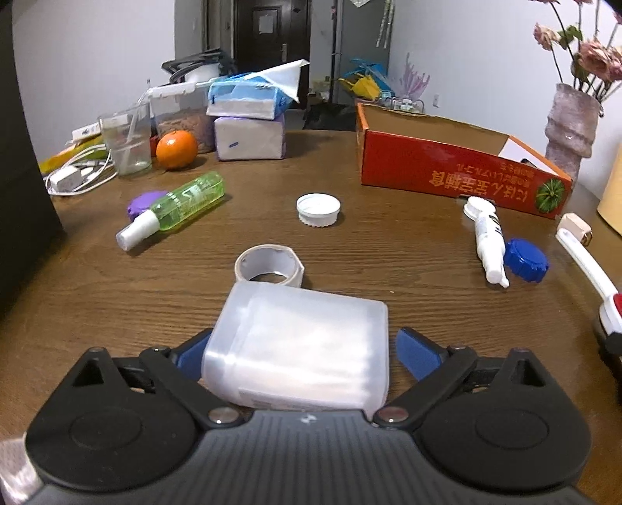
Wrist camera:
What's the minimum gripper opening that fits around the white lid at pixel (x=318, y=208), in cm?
The estimated width of the white lid at pixel (x=318, y=208) is 4.0 cm.
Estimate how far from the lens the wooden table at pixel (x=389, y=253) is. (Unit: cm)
From the viewpoint of this photo, the wooden table at pixel (x=389, y=253) is 24.6 cm away.
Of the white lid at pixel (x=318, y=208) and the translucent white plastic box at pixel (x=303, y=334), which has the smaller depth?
Weighing the white lid at pixel (x=318, y=208) against the translucent white plastic box at pixel (x=303, y=334) for camera distance, the nearer is the translucent white plastic box.
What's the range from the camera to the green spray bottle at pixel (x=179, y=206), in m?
The camera sees the green spray bottle at pixel (x=179, y=206) at a depth of 0.256 m.
